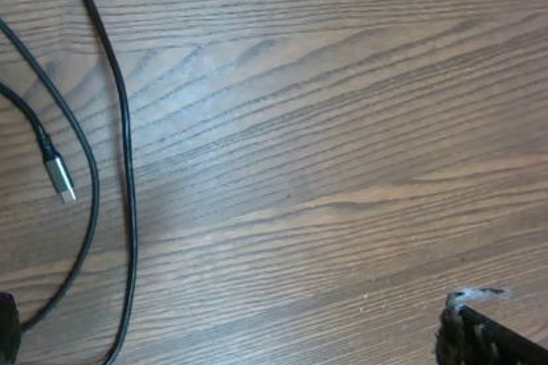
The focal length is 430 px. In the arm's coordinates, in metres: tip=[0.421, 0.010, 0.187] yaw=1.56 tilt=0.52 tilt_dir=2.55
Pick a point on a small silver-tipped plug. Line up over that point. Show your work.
Small silver-tipped plug: pixel (58, 179)
Going straight down, the gripper lands at: (143, 210)
Offset right in the picture ~ -0.051 m
Offset up in the picture ~ 0.021 m
Picture right, in the arm's axes = (cos(yaw), sin(yaw)) = (cos(1.56), sin(1.56)) = (0.011, 1.000)
Picture up, in the arm's axes = (-sin(yaw), cos(yaw)) = (-1.000, 0.011)
Move = offset right * picture right + offset up * picture up = -0.051 * (0.011, 1.000) + 0.021 * (-1.000, 0.011) = (-0.022, -0.051) m
Goal = tip + move = (0.421, 0.010) + (-0.022, -0.051) = (0.399, -0.041) m
Length of the move = sqrt((-0.022)**2 + (-0.051)**2) = 0.056 m
Lined up to begin with (within 0.02 m)? 0.056 >= 0.02, so no
